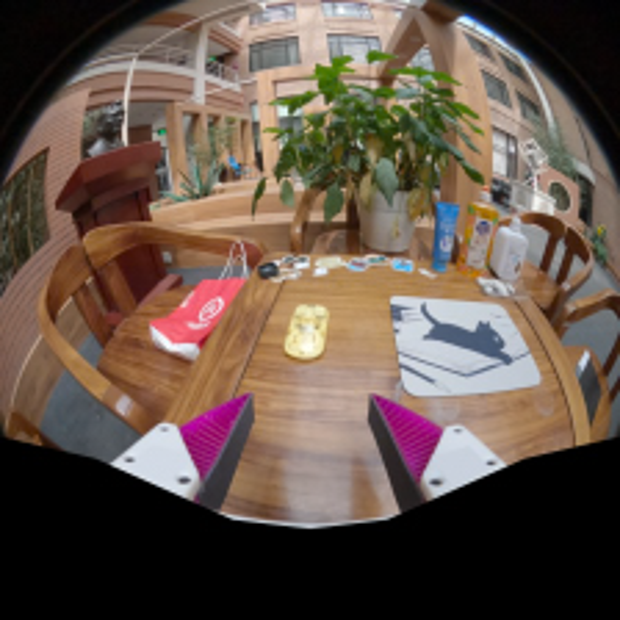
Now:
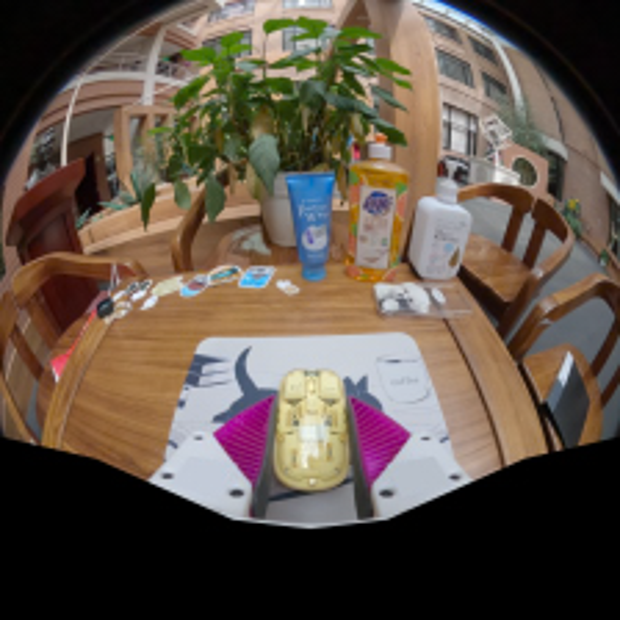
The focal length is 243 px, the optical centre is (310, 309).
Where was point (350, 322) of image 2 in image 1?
[470, 296]
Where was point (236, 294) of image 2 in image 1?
[394, 274]
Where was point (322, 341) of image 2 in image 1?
[461, 303]
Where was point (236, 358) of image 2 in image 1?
[419, 307]
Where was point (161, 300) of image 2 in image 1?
[332, 271]
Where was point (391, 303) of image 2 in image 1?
[489, 288]
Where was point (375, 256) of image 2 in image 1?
[478, 259]
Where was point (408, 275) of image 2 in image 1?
[490, 275]
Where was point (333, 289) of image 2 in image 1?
[454, 278]
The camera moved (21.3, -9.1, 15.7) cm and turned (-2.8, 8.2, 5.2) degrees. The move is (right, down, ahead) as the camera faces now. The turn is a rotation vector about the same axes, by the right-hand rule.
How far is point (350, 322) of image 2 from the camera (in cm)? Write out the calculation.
In image 1: (470, 296)
Lens distortion: too large to triangulate
Depth by eye ≈ 30.1 cm
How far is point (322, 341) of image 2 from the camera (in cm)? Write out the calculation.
In image 1: (461, 303)
Lens distortion: too large to triangulate
Depth by eye ≈ 27.6 cm
